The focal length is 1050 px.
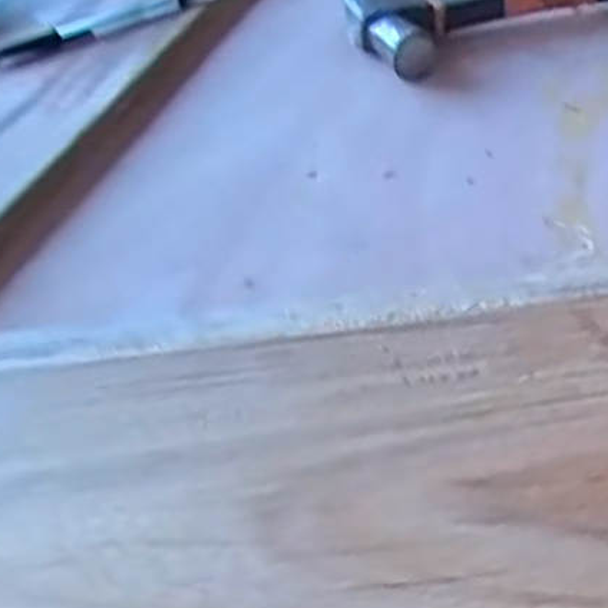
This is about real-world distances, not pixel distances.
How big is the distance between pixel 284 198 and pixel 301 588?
0.25 m

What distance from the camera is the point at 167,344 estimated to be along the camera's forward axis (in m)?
0.35

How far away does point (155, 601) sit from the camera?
10.29 inches

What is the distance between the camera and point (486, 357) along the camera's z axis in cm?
32.4

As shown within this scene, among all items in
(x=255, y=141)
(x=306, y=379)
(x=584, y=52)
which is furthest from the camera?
(x=584, y=52)

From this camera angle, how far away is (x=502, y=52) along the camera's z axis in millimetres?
616

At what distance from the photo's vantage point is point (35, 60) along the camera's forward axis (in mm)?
606

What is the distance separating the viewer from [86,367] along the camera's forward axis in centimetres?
35.2

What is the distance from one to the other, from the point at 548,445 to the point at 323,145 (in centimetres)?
26.6

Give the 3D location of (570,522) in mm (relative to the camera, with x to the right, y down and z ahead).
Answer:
(68, 56, 263)

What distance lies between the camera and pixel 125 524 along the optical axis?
28.5cm

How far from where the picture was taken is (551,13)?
637 mm

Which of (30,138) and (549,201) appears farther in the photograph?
(30,138)

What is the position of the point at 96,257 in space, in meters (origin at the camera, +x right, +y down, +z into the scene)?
(-0.085, -0.019, 0.436)

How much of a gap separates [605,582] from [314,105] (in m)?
0.36

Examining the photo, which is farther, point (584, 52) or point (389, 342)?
point (584, 52)

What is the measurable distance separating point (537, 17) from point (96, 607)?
1.594 ft

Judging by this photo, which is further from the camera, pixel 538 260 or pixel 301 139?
pixel 301 139

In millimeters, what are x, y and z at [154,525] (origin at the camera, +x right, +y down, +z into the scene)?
(-40, 60, 284)

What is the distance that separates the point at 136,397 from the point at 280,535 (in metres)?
0.08

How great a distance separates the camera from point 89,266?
42.9 centimetres

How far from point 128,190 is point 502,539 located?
272 mm

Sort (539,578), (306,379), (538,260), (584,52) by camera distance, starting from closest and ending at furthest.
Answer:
(539,578) → (306,379) → (538,260) → (584,52)
